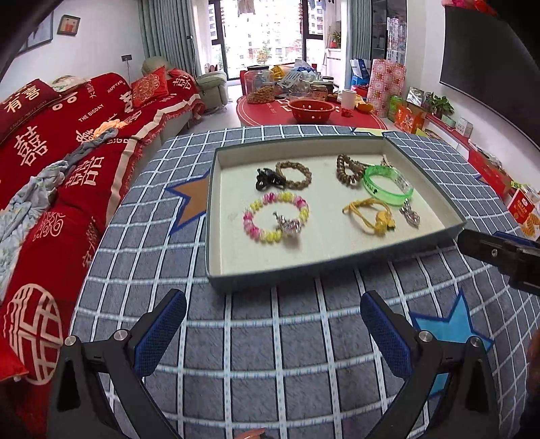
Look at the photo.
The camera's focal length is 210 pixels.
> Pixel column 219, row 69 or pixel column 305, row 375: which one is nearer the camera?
Pixel column 305, row 375 is nearer the lens.
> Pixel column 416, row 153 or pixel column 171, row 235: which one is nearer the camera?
Pixel column 171, row 235 is nearer the lens.
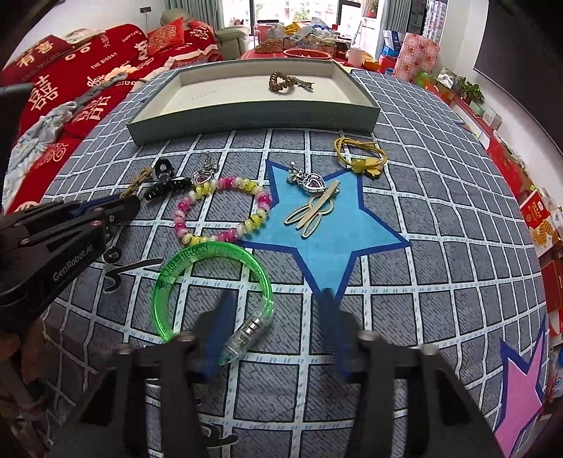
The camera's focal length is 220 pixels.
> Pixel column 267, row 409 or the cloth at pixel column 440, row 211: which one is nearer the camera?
Pixel column 267, row 409 is nearer the lens.
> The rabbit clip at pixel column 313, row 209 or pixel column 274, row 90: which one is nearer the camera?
The rabbit clip at pixel column 313, row 209 is nearer the lens.
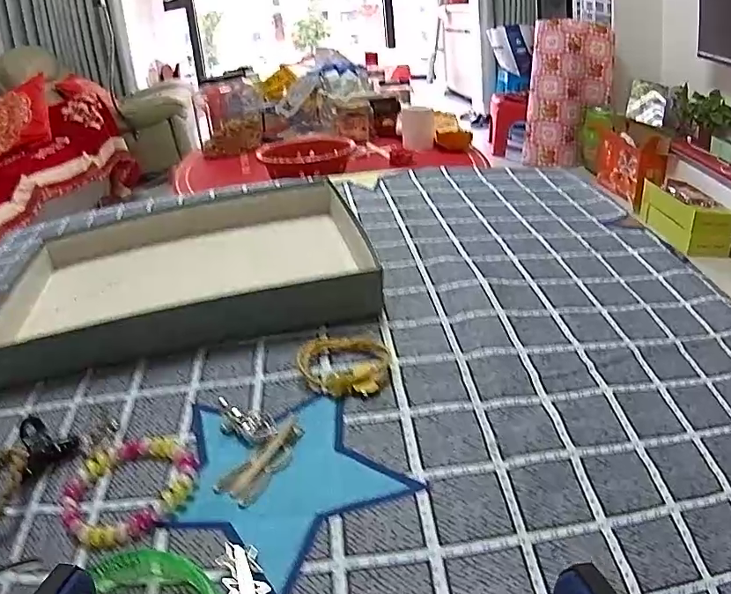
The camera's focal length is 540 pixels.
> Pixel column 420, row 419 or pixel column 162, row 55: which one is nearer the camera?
Pixel column 420, row 419 is nearer the lens.
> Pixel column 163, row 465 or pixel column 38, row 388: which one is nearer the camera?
Pixel column 163, row 465 is nearer the lens.
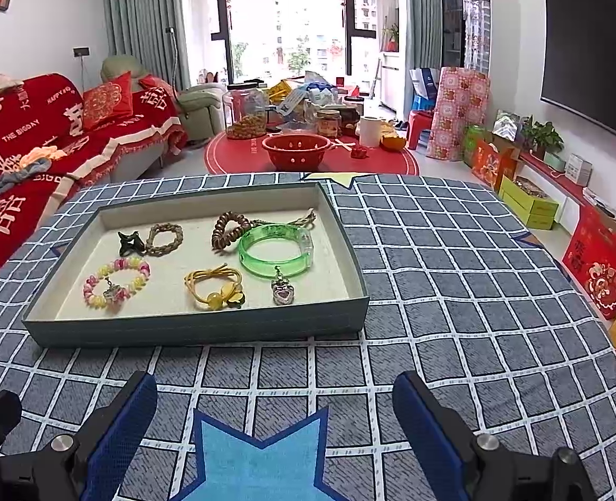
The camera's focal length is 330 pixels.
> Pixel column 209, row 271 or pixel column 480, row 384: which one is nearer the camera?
Pixel column 480, row 384 is nearer the lens.
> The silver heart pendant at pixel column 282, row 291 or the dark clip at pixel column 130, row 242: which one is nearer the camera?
The silver heart pendant is nearer the lens.
